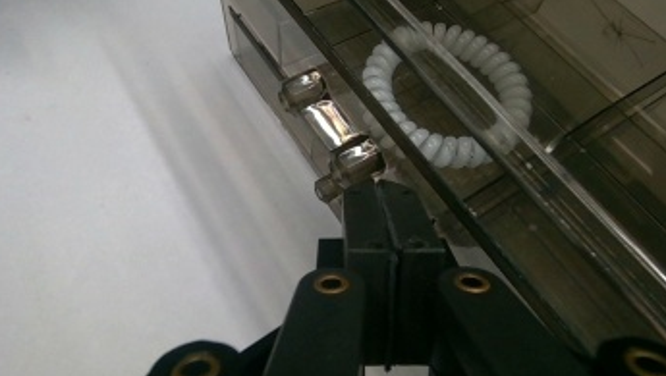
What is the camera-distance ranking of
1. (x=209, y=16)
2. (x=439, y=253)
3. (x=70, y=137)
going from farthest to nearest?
(x=209, y=16)
(x=70, y=137)
(x=439, y=253)

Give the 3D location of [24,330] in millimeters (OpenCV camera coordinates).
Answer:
(-117, 54, 161)

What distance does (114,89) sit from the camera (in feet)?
0.704

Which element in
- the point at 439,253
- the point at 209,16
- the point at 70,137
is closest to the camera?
the point at 439,253

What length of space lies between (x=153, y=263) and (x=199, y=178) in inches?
1.68

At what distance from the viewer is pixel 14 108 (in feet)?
0.673

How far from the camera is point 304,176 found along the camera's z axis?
0.199 metres

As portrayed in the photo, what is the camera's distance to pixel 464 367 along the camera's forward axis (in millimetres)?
61

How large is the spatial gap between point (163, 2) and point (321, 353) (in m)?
0.250

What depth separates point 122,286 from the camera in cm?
17.1

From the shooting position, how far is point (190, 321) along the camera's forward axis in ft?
0.547

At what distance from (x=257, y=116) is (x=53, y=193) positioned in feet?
0.320

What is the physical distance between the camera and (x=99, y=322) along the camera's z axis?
0.164 meters

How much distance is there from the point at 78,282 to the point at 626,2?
0.254 m

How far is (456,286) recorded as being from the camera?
0.069 metres

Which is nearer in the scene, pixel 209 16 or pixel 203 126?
pixel 203 126

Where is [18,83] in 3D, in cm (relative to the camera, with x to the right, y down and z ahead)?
(-15.8, -5.2, 21.2)

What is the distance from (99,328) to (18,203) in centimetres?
7.0

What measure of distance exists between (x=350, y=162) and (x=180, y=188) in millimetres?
112

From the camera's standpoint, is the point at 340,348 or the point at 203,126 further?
the point at 203,126

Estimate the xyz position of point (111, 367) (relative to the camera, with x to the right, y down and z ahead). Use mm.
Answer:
(-83, 67, 157)

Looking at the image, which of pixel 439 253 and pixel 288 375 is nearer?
pixel 288 375

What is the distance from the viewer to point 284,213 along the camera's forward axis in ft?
0.623
